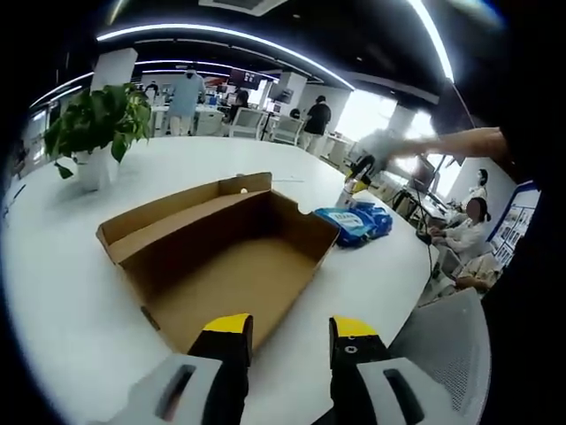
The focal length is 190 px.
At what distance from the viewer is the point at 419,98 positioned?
2606mm

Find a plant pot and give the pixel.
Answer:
(95, 133)

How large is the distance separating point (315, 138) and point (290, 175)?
3140 mm

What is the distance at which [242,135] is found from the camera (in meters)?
2.446

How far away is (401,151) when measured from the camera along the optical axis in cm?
39.2

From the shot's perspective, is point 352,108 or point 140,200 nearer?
point 140,200

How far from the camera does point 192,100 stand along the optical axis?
180.0cm

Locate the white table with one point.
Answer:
(79, 292)

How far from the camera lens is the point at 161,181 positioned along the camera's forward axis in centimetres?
41.5

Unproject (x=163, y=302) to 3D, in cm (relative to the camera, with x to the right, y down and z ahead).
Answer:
(-17.1, 9.6, 19.2)

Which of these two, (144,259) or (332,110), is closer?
(144,259)

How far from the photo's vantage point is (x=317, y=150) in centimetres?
369.8

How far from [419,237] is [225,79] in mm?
6452

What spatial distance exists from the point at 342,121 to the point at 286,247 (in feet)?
17.185

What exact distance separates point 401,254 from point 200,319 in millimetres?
559

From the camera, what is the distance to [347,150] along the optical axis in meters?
4.070

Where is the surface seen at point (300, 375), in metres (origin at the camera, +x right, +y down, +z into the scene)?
(0.011, 0.182, 0.182)

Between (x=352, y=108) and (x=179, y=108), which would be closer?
(x=179, y=108)

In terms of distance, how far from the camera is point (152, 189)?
0.372 metres
